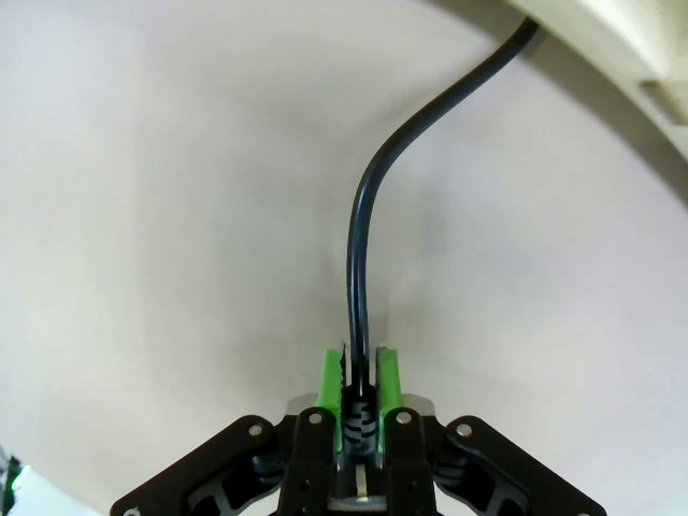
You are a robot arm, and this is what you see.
The range from the camera to the surface at (565, 446) is 0.191 m.
Seen from the camera, the surface at (449, 159) lies at a depth of 0.147 m.
Relative to the camera, the surface at (548, 190) sits at a depth of 0.149 m.
Measured from the camera, the surface at (528, 470) is 0.079 m away.
Straight-line distance, the surface at (548, 190) to the surface at (545, 388): 0.102 m.
A straight line from the surface at (449, 159) to the surface at (158, 498) would be 0.150 m long.
Ranking the surface at (158, 498) and the surface at (454, 156) by depth, the farther comes out as the surface at (454, 156).
The 3D distance between the surface at (454, 156) and the surface at (565, 446) comes to 0.182 m.
